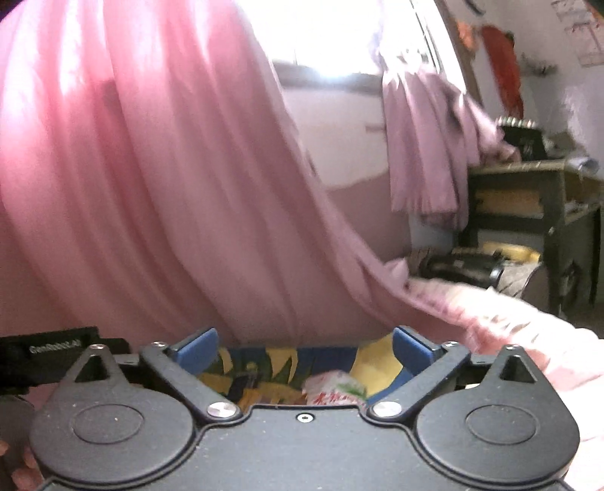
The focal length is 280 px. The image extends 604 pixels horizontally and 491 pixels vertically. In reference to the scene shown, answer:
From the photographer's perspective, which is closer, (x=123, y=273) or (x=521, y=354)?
(x=521, y=354)

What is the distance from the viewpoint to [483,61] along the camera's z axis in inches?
33.97

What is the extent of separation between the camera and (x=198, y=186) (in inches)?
15.59

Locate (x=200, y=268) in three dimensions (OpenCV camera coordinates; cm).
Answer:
(-16.3, 1.2, 41.9)

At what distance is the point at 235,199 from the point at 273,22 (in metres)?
0.568

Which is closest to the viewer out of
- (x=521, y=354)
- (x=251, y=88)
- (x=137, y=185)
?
(x=521, y=354)

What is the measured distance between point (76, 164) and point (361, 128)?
2.114 ft

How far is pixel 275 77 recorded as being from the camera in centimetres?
36.8

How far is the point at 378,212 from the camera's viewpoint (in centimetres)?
70.2

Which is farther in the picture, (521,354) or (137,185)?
(137,185)

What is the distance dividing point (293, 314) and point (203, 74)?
1.558 feet

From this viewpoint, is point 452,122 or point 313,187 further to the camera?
point 452,122

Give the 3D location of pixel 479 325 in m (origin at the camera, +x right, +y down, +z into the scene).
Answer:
(0.248, 0.092, 0.340)

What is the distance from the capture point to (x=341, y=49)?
656mm

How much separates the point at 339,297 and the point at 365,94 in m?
0.550

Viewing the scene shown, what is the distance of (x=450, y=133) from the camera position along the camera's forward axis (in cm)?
64.2

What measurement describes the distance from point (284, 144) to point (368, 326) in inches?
12.63

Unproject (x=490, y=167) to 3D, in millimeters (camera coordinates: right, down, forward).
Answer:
(502, -252, 614)

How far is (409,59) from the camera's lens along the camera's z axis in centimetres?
65.7

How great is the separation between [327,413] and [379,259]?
2.254ft

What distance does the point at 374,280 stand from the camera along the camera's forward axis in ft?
1.465

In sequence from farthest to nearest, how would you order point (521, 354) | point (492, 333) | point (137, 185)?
point (137, 185), point (492, 333), point (521, 354)

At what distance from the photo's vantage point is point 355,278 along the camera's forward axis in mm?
447
